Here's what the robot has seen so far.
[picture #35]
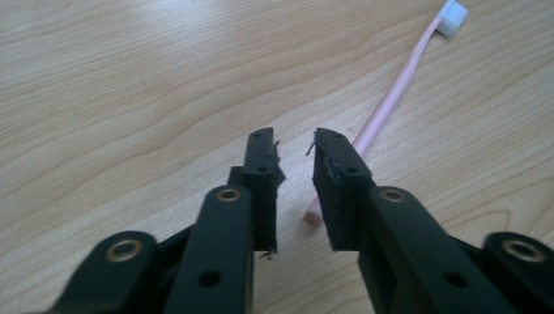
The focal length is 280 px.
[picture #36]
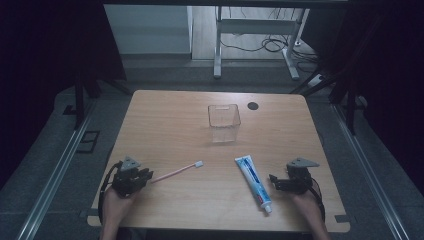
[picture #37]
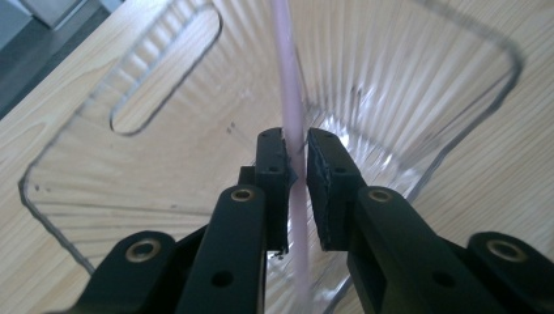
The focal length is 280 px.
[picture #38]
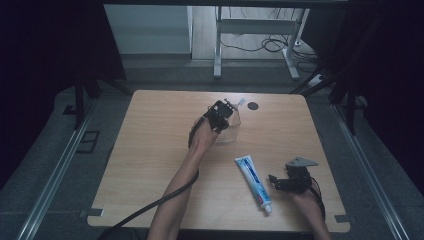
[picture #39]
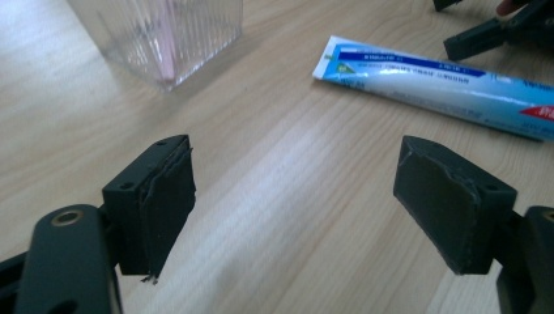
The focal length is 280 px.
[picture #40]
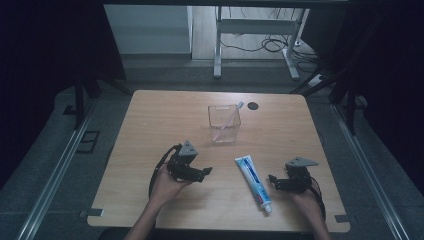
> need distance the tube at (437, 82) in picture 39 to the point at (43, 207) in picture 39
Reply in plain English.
The tube at (437, 82) in picture 39 and the point at (43, 207) in picture 39 are 275 millimetres apart.
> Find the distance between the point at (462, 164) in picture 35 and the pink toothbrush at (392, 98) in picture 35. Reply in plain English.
Straight-line distance, the point at (462, 164) in picture 35 to the pink toothbrush at (392, 98) in picture 35: 51 millimetres.
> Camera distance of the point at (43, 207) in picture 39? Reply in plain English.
The depth of the point at (43, 207) in picture 39 is 168 millimetres.
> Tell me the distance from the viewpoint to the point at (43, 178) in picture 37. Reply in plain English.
The distance between the camera and the point at (43, 178) in picture 37 comes out to 228 millimetres.
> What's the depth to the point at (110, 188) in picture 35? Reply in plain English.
From the lens, the point at (110, 188) in picture 35 is about 131 millimetres away.
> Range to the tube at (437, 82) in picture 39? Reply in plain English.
In camera coordinates, the tube at (437, 82) in picture 39 has a depth of 209 millimetres.
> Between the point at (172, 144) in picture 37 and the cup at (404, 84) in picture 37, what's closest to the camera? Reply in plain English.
The point at (172, 144) in picture 37 and the cup at (404, 84) in picture 37 differ in depth, and the closer of them is the cup at (404, 84) in picture 37.
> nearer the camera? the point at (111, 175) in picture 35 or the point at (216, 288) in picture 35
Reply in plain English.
Of the two, the point at (111, 175) in picture 35 and the point at (216, 288) in picture 35, the one nearest the camera is the point at (216, 288) in picture 35.
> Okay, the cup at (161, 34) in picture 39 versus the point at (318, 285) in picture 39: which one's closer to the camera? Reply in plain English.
Looking at the cup at (161, 34) in picture 39 and the point at (318, 285) in picture 39, what sits nearer the lens is the point at (318, 285) in picture 39.
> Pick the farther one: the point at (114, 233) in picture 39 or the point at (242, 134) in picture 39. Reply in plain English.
Between the point at (114, 233) in picture 39 and the point at (242, 134) in picture 39, the greater distance from the camera belongs to the point at (242, 134) in picture 39.
